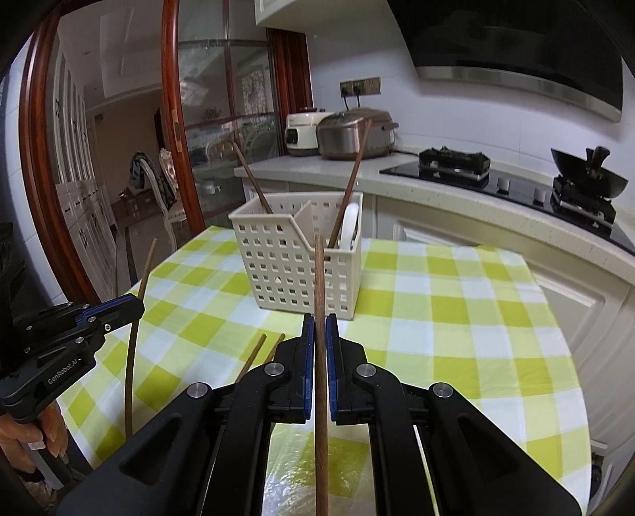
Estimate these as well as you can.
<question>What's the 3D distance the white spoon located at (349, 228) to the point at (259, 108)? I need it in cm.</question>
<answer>~134.3 cm</answer>
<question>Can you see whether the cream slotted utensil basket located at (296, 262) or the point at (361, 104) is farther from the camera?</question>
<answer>the point at (361, 104)</answer>
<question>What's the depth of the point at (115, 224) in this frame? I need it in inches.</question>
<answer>~135.2 in</answer>
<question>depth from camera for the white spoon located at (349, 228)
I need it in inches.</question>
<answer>~11.7 in</answer>
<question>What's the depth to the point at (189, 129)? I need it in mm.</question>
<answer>~976 mm</answer>
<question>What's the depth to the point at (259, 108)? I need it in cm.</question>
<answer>~122.9 cm</answer>
